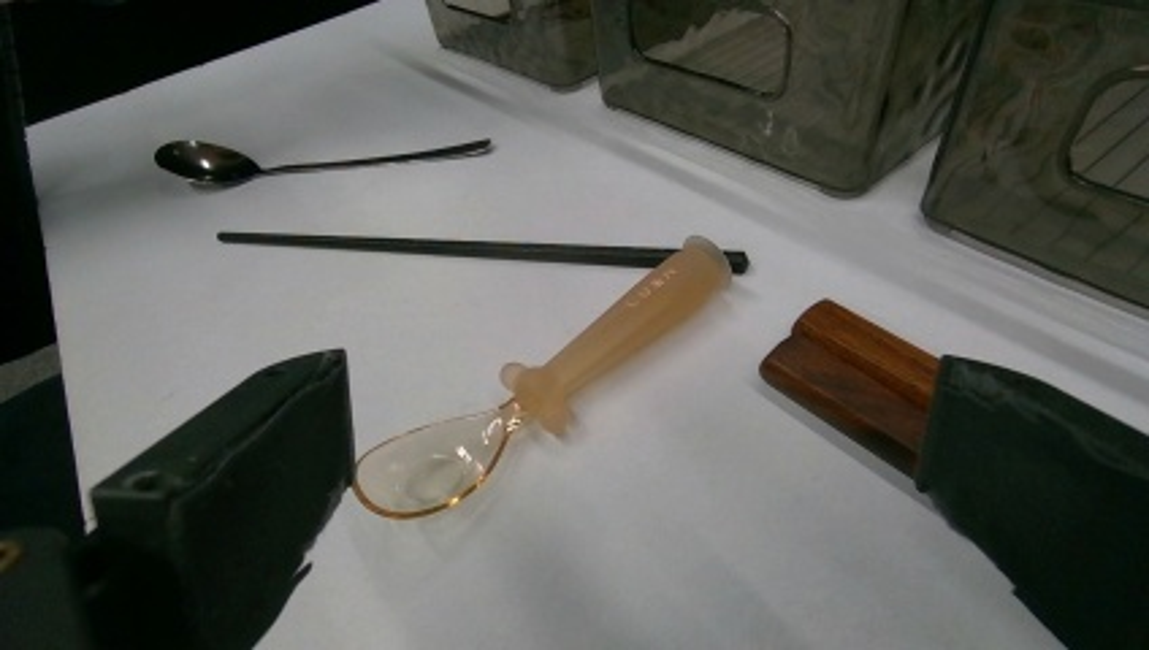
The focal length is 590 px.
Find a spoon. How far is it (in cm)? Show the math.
Location: (421, 472)
Edges: (367, 507), (728, 268)
Span in the image = sqrt((728 - 367)^2 + (507 - 268)^2) = 433 px
True span: about 12.8 cm
Distance = focal length * true span / span in the image = 590 * 12.8 / 433 = 17.4 cm
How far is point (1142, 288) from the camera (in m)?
0.160
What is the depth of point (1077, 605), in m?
0.065
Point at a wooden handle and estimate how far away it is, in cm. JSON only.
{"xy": [844, 366], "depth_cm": 15.6}
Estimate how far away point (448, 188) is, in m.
0.274
